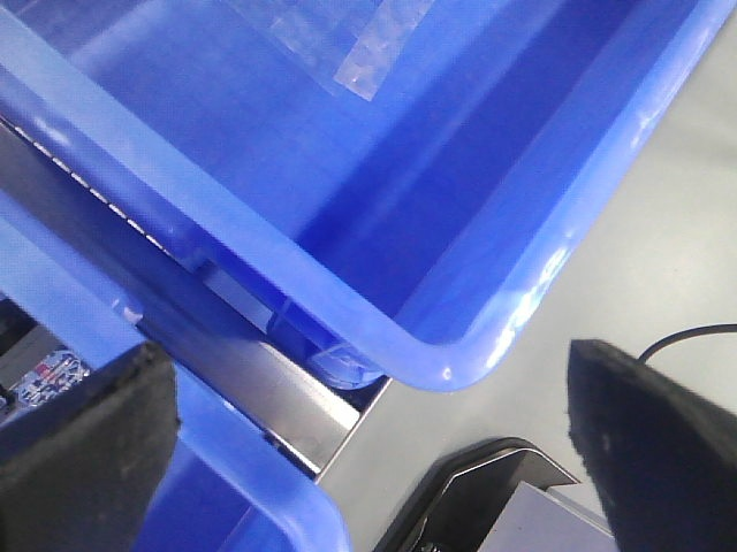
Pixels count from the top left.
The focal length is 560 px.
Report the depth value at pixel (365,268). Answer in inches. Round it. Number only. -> 14
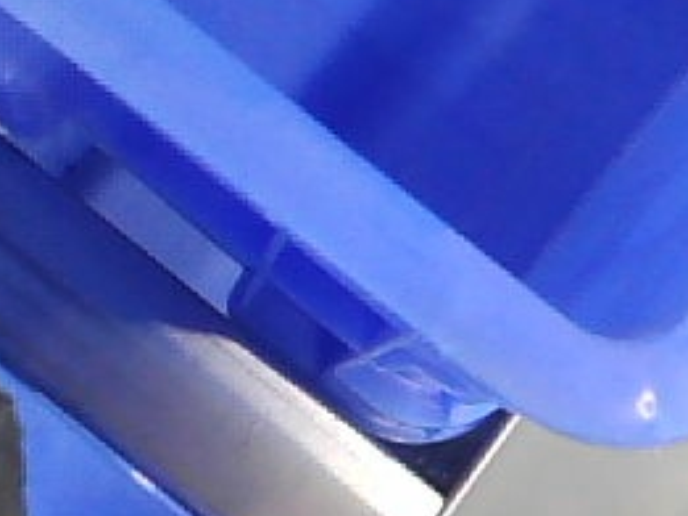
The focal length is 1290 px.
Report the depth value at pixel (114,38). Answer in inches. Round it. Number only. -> 7
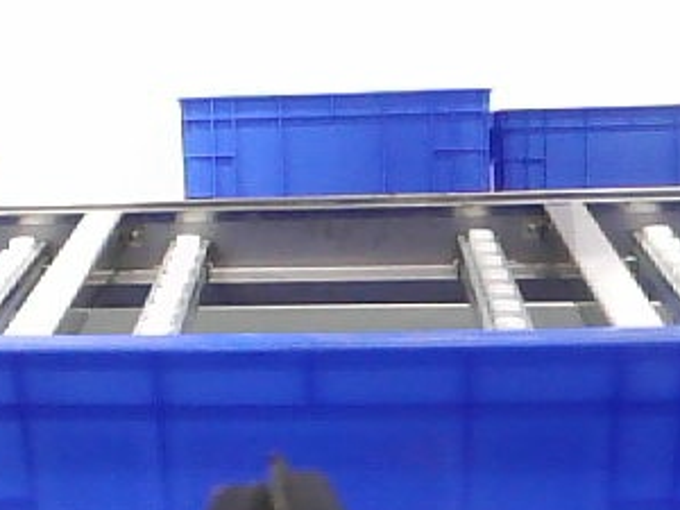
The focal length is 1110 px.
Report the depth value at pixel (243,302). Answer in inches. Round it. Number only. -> 46
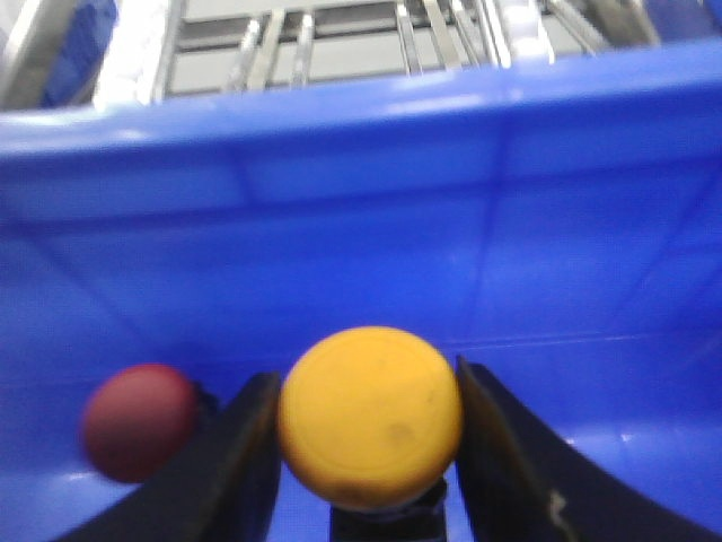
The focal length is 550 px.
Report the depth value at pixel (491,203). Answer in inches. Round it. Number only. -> 7
